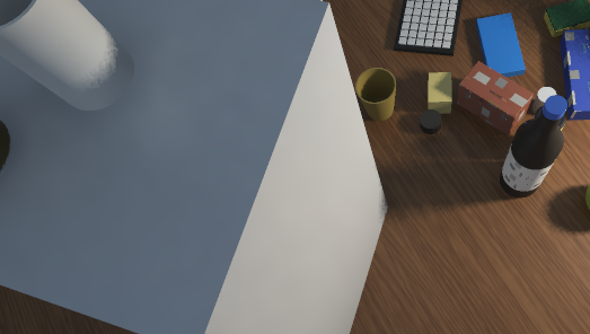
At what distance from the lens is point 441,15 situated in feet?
3.537

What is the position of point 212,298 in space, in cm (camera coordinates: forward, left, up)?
(36.1, 5.8, -9.5)

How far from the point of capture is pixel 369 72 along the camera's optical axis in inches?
38.88

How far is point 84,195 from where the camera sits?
422 mm

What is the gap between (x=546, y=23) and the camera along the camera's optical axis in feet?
3.349

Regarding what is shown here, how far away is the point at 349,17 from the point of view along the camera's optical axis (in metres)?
1.157

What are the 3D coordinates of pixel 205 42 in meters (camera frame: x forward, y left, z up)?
(0.449, 0.074, 0.106)

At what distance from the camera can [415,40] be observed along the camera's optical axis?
3.528ft

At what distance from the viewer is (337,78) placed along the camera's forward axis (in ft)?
1.634

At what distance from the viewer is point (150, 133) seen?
16.85 inches

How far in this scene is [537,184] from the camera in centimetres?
84.6

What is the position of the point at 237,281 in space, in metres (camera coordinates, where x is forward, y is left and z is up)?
(0.385, 0.044, -0.088)
